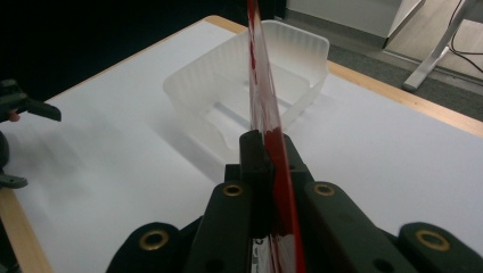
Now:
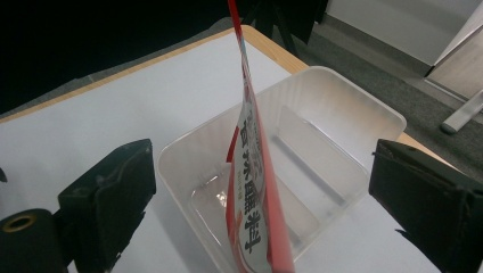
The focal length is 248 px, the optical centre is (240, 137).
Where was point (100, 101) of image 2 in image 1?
[109, 82]
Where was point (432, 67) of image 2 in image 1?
[386, 39]
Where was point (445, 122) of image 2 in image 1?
[406, 82]
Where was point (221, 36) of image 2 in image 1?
[194, 25]
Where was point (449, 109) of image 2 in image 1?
[408, 72]
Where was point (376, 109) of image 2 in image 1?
[308, 40]
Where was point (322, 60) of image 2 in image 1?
hidden
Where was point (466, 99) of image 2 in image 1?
[420, 61]
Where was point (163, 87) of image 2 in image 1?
[155, 65]
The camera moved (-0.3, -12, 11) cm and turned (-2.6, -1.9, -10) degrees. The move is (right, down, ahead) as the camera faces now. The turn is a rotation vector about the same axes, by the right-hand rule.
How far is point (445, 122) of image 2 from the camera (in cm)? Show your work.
Match in image 1: (406, 82)
Lens distortion: small
Corrected for the turn = (406, 82) rotated by (2.6, 1.9, 10) degrees = (428, 100)
Disparity in y = 100 - 122 = -22 px
Pixels from centre = 100 - 137 = -37 px
Depth = (focal length * move down - pixels from centre * move ahead) / disparity = (248 * (-12) - (-37) * 11) / (-22) = (-2976 - (-407)) / (-22) = -2569 / (-22) = 116.8 cm
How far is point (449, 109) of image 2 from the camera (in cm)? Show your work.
Match in image 1: (408, 72)
Lens distortion: small
Corrected for the turn = (408, 72) rotated by (2.6, 1.9, 10) degrees = (432, 90)
Disparity in y = 90 - 109 = -19 px
Pixels from centre = 90 - 137 = -47 px
Depth = (focal length * move down - pixels from centre * move ahead) / disparity = (248 * (-12) - (-47) * 11) / (-19) = (-2976 - (-517)) / (-19) = -2459 / (-19) = 129.4 cm
